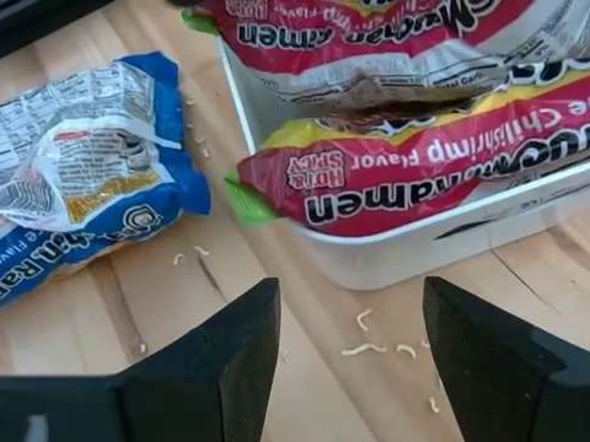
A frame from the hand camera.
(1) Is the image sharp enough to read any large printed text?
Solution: Yes, it is a little soft, but the large printed words can still be read.
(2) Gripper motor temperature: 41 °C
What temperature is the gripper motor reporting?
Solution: The gripper motor is reporting 41 °C.
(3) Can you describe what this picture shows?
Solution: A black gripper is over a wooden surface with red ramen packets in a white container, a blue packet beside it, and small pale crumbs scattered around.
(4) what is distance of the blue-and-yellow packet at (x=52, y=146) to the camera
Solution: 18.4 centimetres
(5) Which is closer to where the photo was taken from, the surface at (x=386, y=379) or the surface at (x=0, y=54)?
Solution: the surface at (x=386, y=379)
(6) Find the distance between the blue-and-yellow packet at (x=52, y=146) and the surface at (x=196, y=349).
Solution: 15.9 centimetres
